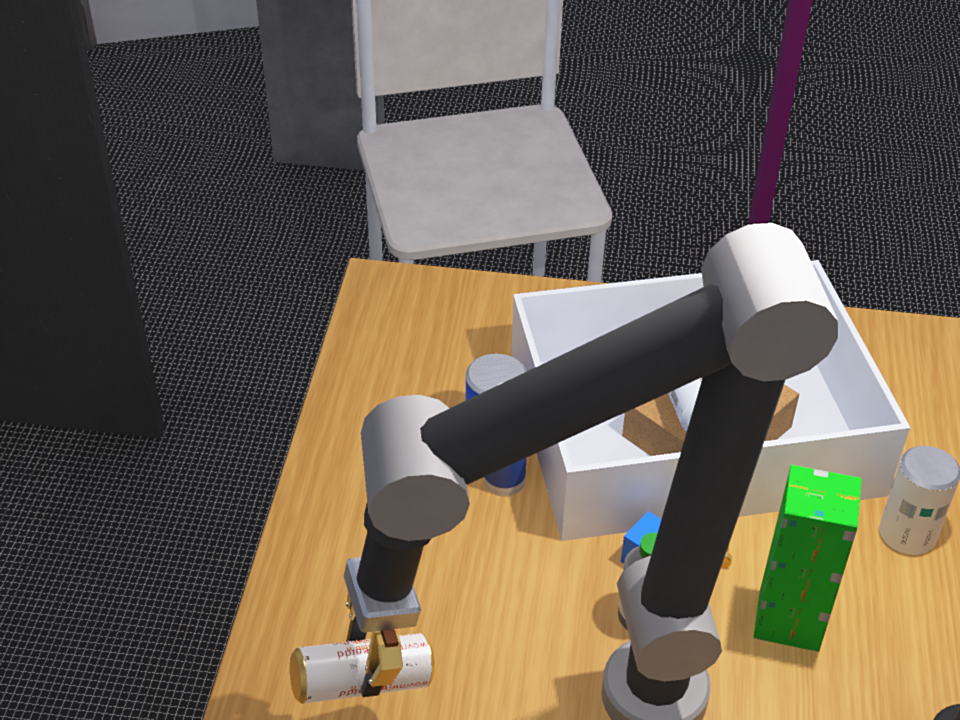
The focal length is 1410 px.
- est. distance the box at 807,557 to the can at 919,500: 0.21 m
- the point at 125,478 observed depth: 2.83 m
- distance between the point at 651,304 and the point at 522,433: 0.70 m
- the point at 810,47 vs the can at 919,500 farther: The point at 810,47
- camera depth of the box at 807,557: 1.43 m
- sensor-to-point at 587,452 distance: 1.73 m
